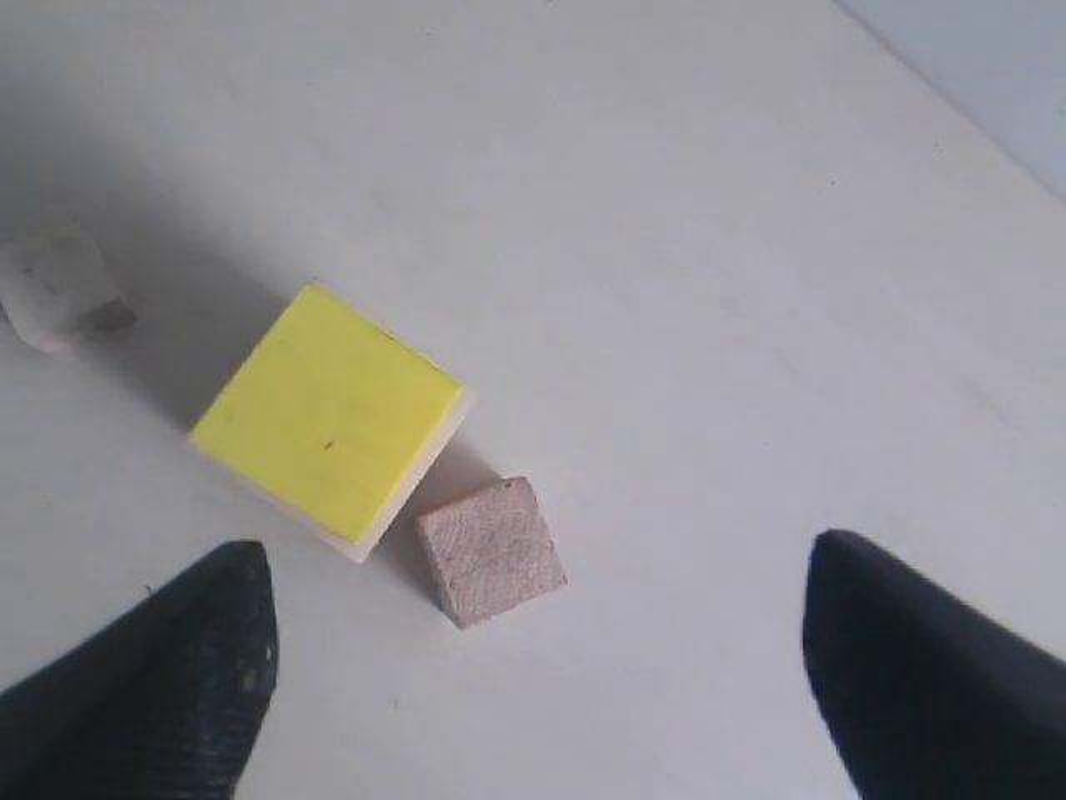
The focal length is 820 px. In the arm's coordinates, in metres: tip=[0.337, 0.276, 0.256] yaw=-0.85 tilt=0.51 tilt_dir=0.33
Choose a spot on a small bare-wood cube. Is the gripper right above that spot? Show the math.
Small bare-wood cube: at (490, 549)
Spot straight below the gripper: (400, 498)
Offset right in the picture ≈ 0.034 m
Offset up in the picture ≈ -0.018 m
Picture right, in the arm's axes = (cos(yaw), sin(yaw)) = (cos(-0.85), sin(-0.85)) = (0.660, -0.751)
Picture up, in the arm's axes = (-sin(yaw), cos(yaw)) = (0.751, 0.660)
Move = offset right × picture right + offset up × picture up = 0.034 × (0.660, -0.751) + (-0.018) × (0.751, 0.660) = (0.009, -0.037) m
Target = tip + move = (0.337, 0.276) + (0.009, -0.037) = (0.346, 0.239) m
Length of the move = √(0.009² + (-0.037)²) = 0.038 m
Lined up (within 0.02 m)? 0.038 ≥ 0.02, so no
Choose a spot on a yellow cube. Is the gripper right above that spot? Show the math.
Yellow cube: at (335, 417)
Spot straight below the gripper: (400, 498)
Offset right in the picture ≈ -0.031 m
Offset up in the picture ≈ 0.031 m
Picture right, in the arm's axes = (cos(yaw), sin(yaw)) = (cos(-0.85), sin(-0.85)) = (0.660, -0.751)
Picture up, in the arm's axes = (-sin(yaw), cos(yaw)) = (0.751, 0.660)
Move = offset right × picture right + offset up × picture up = -0.031 × (0.660, -0.751) + 0.031 × (0.751, 0.660) = (0.003, 0.044) m
Target = tip + move = (0.337, 0.276) + (0.003, 0.044) = (0.340, 0.320) m
Length of the move = √(0.003² + 0.044²) = 0.044 m
Lined up (within 0.02 m)? 0.044 ≥ 0.02, so no
